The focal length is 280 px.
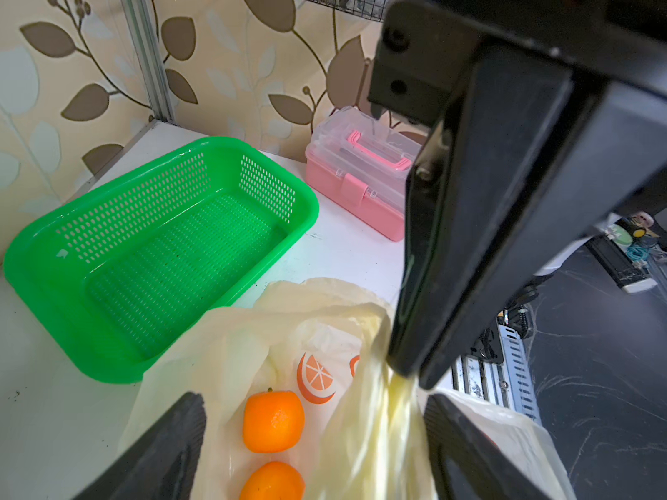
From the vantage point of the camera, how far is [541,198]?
0.074 metres

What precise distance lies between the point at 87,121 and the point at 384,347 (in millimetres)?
685

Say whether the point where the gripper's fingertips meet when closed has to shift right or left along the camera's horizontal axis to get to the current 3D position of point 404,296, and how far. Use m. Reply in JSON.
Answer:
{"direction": "right", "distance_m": 0.032}

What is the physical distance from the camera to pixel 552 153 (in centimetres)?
7.4

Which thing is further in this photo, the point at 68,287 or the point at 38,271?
the point at 68,287

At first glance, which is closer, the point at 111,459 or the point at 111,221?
the point at 111,459

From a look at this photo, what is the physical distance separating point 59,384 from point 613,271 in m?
1.015

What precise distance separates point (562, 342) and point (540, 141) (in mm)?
607

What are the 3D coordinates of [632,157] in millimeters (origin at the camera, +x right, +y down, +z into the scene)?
(71, -21, 71)

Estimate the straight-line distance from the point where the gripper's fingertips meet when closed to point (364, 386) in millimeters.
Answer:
18

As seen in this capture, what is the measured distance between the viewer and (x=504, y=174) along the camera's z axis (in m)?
0.075

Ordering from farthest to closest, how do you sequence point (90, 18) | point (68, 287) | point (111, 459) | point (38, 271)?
point (90, 18)
point (68, 287)
point (38, 271)
point (111, 459)

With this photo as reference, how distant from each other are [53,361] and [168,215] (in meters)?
0.253

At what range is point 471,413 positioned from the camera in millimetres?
417

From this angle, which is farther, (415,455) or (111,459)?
(111,459)

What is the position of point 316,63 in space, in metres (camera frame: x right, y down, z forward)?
(-0.036, -0.361, 0.574)

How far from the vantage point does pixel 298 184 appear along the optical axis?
0.480m

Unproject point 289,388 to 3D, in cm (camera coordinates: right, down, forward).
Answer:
(-5.9, 17.1, 36.5)

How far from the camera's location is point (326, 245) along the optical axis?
54.0 cm

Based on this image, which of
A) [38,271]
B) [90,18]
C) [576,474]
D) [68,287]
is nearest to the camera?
[38,271]

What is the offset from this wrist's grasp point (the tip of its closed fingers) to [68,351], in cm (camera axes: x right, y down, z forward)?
(-27.7, 5.1, 18.4)

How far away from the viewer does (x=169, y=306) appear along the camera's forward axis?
16.20 inches

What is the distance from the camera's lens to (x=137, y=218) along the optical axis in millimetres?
441

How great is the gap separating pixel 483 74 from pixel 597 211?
0.044 m

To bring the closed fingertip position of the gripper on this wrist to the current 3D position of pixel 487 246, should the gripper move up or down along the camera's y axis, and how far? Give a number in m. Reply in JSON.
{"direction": "up", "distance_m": 0.051}

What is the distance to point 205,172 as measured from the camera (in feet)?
1.694
